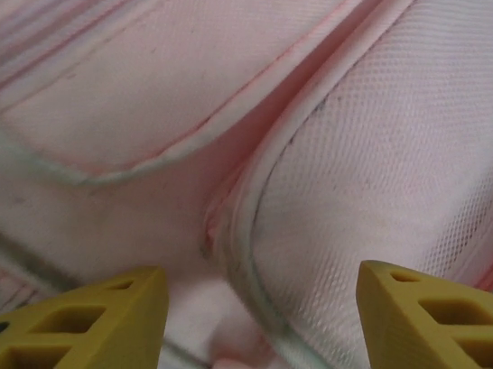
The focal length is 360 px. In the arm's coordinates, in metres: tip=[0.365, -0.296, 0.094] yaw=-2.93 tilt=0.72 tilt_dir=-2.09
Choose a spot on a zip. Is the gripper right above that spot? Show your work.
Zip: pixel (13, 46)
Going straight down, the gripper lands at: (263, 283)
Offset right in the image ≈ -0.057 m
Offset up in the image ≈ 0.054 m
Image right, in the arm's axes = (cos(yaw), sin(yaw)) = (cos(-2.93), sin(-2.93)) = (-0.978, -0.210)
Image up, in the arm's axes = (-sin(yaw), cos(yaw)) = (0.210, -0.978)
Move = offset right × image right + offset up × image up = -0.057 × (-0.978, -0.210) + 0.054 × (0.210, -0.978) = (0.067, -0.041) m
Target = tip + move = (0.365, -0.296) + (0.067, -0.041) = (0.432, -0.337) m
Distance to move = √(0.067² + (-0.041)²) = 0.079 m
Lined up (within 0.02 m)? 0.079 ≥ 0.02, so no
